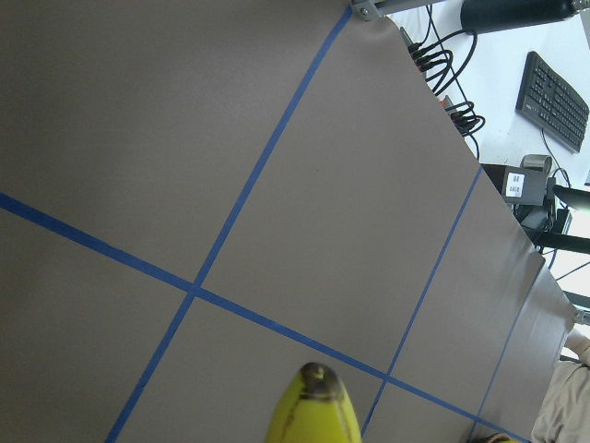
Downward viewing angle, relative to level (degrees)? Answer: 49
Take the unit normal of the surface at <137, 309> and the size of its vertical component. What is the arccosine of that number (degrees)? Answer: 0
